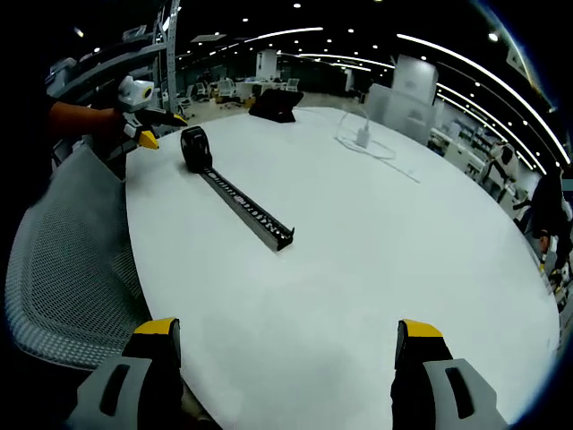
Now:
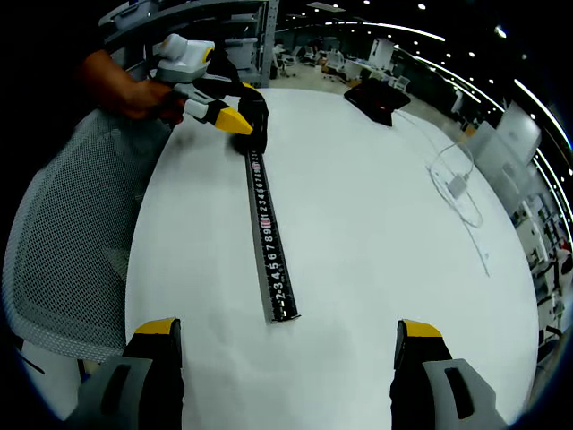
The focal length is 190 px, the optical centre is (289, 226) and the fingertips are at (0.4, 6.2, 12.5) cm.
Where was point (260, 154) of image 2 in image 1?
[210, 168]
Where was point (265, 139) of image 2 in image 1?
[210, 156]
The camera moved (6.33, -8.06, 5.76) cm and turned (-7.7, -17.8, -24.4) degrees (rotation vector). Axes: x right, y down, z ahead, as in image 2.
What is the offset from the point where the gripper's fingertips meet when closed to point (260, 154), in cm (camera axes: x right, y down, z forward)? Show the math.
Same point in image 1: (210, 168)
Lens distortion: too large to triangulate
Depth by eye: about 27.8 cm
Right of the camera: about -4.5 cm
Down from the camera: about -11.1 cm
Offset = (right, down, depth) - fingertips = (-4.5, -11.1, 27.8) - (0.4, 6.2, 12.5) = (-4.9, -17.3, 15.3) cm
Between the fingers? no
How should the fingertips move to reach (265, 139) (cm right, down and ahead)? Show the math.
Same point in image 1: (210, 156)
Lens distortion: too large to triangulate
Depth by eye: about 28.2 cm
Right of the camera: about -3.8 cm
Down from the camera: about -14.0 cm
Offset = (right, down, depth) - fingertips = (-3.8, -14.0, 28.2) - (0.4, 6.2, 12.5) = (-4.2, -20.2, 15.7) cm
Between the fingers? no
